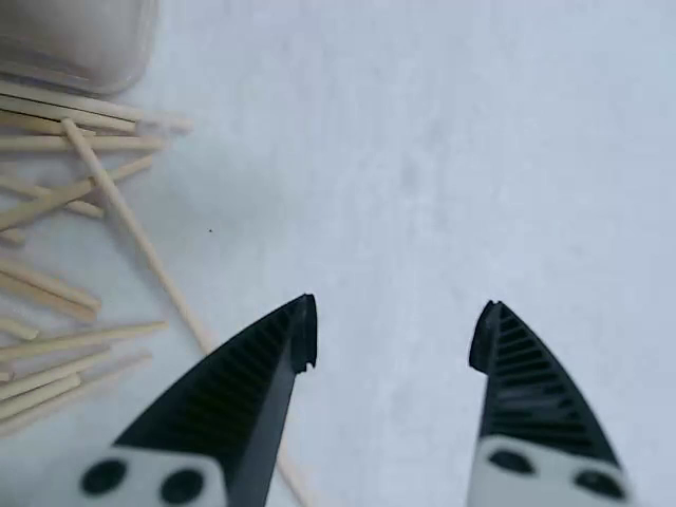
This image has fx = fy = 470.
<question>Could you estimate how far the tabletop @ (475, 158) is from the camera? No need to be exact. Say it as you would aloud.</question>
<answer>Two hundred thirty-five millimetres</answer>
<question>what is distance of the point at (76, 330) to the camera
No need to be exact. Say it as you would aloud.</question>
<answer>One hundred ninety-eight millimetres</answer>
<question>Range to the point at (652, 358)? No need to be exact. Say it as you would aloud.</question>
<answer>Two hundred fifty millimetres</answer>
<question>Between the point at (500, 207) and the point at (161, 292), which is at greater depth?</question>
<answer>The point at (500, 207)</answer>
